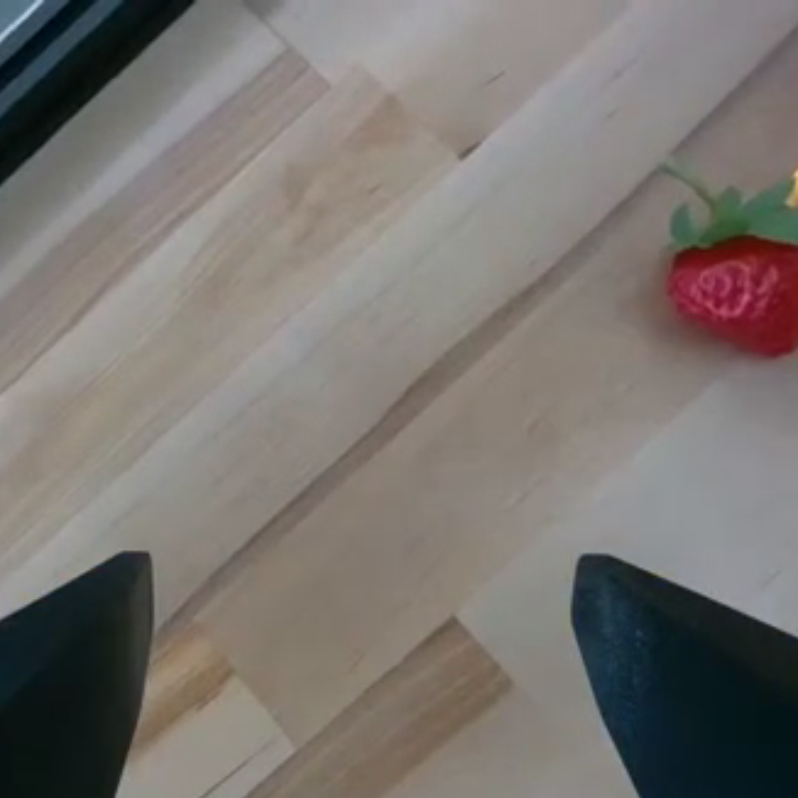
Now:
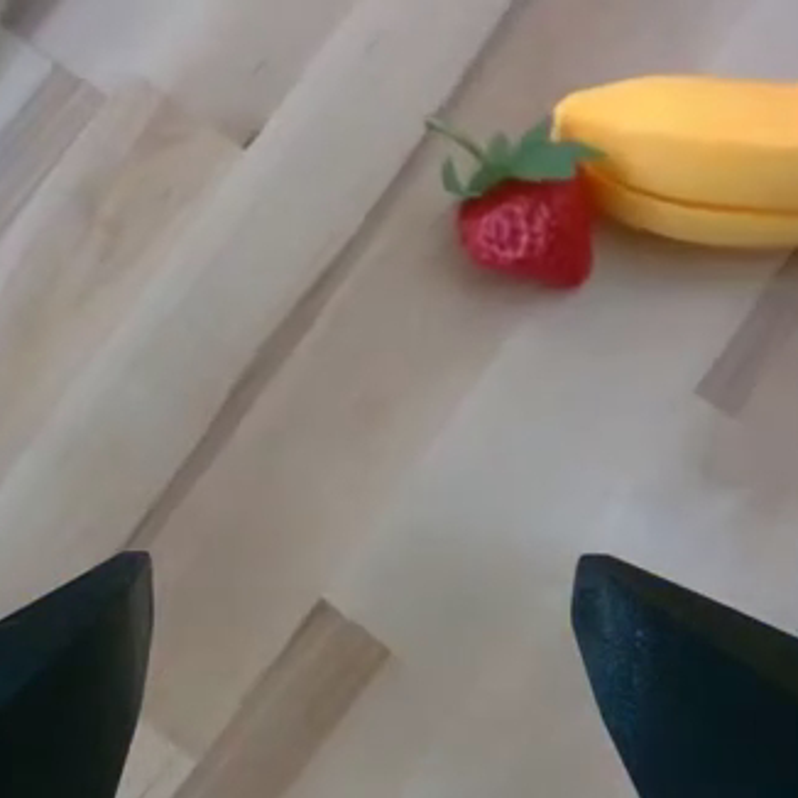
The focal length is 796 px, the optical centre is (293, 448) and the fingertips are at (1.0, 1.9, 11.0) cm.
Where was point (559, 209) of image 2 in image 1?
[790, 275]
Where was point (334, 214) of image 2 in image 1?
[540, 237]
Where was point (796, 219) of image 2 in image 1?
out of view
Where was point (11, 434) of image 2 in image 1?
[181, 391]
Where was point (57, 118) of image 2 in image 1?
[279, 99]
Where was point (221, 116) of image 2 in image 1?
[443, 122]
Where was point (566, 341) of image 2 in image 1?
[760, 410]
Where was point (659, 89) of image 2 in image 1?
out of view
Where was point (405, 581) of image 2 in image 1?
[542, 617]
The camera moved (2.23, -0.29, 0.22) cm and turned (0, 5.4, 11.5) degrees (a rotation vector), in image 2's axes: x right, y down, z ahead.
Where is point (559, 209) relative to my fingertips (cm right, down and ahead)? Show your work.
Same point in image 1: (790, 275)
Lens distortion: small
Corrected for the turn = (790, 275) rotated by (0, -5.4, -11.5) degrees = (650, 200)
Shift in x = 650 − 559 = 91 px
Pixels from centre = 650 − 293 = 357 px
Depth = (focal length × move right − pixels from centre × move ahead) / shift = (796 × 2.23 − 357 × 0.22) / 91 = (1775.08 − 78.54) / 91 = 1696.54 / 91 = 18.6 cm
Right of the camera = (x − centre x) × depth / focal length = (559 − 293) × 18.6 / 796 = 6.2 cm
Down from the camera = (y − centre y) × depth / focal length = (209 − 448) × 18.6 / 796 = -5.6 cm
From the fingertips = (right, down, depth) − fingertips = (6.2, -5.6, 18.6) − (1.0, 1.9, 11.0) = (5.2, -7.5, 7.6) cm
Is that point where the fingertips would close? no
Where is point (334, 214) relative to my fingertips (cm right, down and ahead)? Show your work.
Same point in image 1: (540, 237)
Lens distortion: small
Corrected for the turn = (540, 237) rotated by (0, -5.4, -11.5) degrees = (415, 205)
Shift in x = 415 − 334 = 81 px
Pixels from centre = 415 − 293 = 122 px
Depth = (focal length × move right − pixels from centre × move ahead) / shift = (796 × 2.23 − 122 × 0.22) / 81 = (1775.08 − 26.84) / 81 = 1748.24 / 81 = 21.6 cm
Right of the camera = (x − centre x) × depth / focal length = (334 − 293) × 21.6 / 796 = 1.1 cm
Down from the camera = (y − centre y) × depth / focal length = (214 − 448) × 21.6 / 796 = -6.3 cm
From the fingertips = (right, down, depth) − fingertips = (1.1, -6.3, 21.6) − (1.0, 1.9, 11.0) = (0.1, -8.2, 10.6) cm
Is that point where the fingertips would close? no
